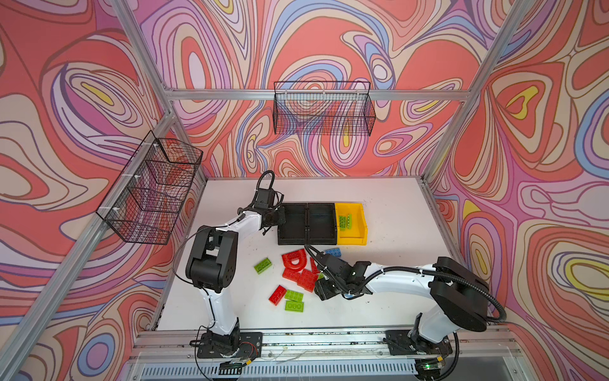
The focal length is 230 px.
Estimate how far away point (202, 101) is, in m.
0.96
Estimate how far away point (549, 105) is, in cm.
64.2
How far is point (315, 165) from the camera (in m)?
1.24
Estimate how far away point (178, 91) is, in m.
0.91
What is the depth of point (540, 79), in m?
0.67
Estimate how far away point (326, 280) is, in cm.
77.4
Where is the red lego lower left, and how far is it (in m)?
(280, 291), 0.840 m
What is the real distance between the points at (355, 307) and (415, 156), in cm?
80.8
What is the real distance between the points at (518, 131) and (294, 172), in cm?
91.2
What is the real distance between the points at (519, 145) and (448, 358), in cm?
69.5
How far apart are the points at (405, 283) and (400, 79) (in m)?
0.78
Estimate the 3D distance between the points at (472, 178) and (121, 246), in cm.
127.7
